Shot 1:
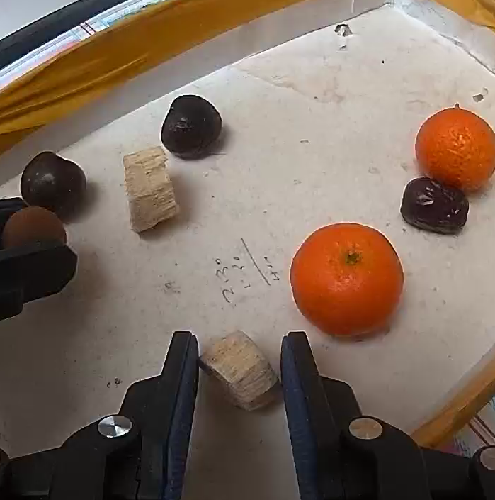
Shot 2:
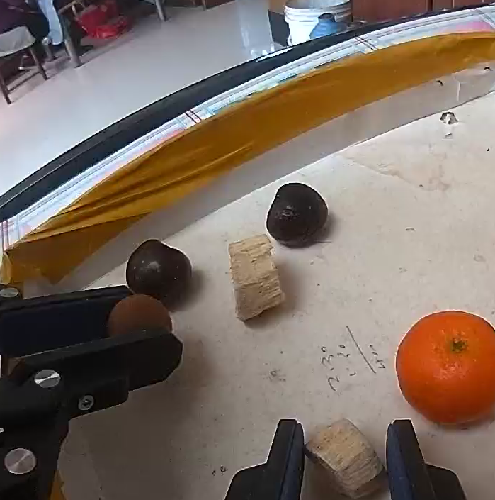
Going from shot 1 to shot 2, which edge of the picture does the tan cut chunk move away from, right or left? left
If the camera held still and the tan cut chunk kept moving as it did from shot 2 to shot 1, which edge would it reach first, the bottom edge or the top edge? the top edge
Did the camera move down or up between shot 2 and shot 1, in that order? down
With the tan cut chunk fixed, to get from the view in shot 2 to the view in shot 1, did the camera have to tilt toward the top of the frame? no
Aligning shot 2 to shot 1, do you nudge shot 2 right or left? left
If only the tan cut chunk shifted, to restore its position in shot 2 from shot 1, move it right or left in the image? right
